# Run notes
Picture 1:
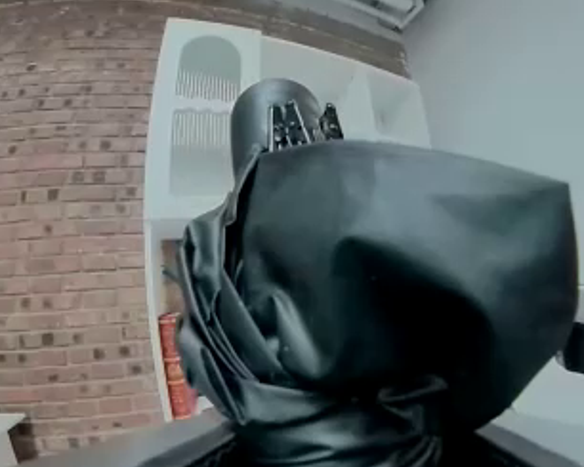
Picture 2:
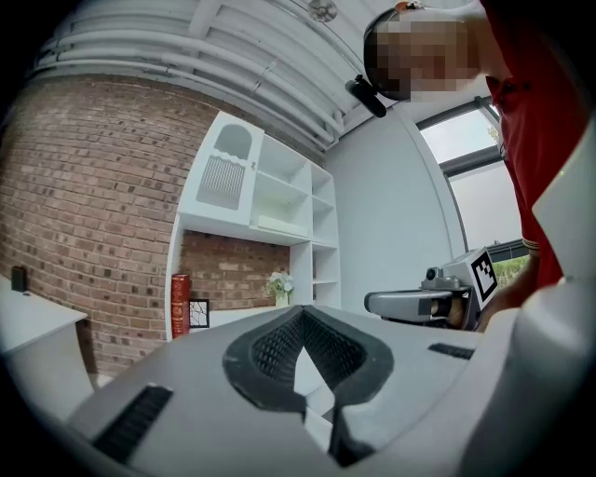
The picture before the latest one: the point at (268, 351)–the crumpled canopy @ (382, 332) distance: 3.2 cm
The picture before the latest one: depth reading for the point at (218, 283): 8.6 cm
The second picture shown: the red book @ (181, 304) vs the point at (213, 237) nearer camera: the red book @ (181, 304)
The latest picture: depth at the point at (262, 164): 104.8 cm
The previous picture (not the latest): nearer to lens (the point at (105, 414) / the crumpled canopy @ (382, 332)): the crumpled canopy @ (382, 332)
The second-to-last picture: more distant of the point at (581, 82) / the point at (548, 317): the point at (581, 82)
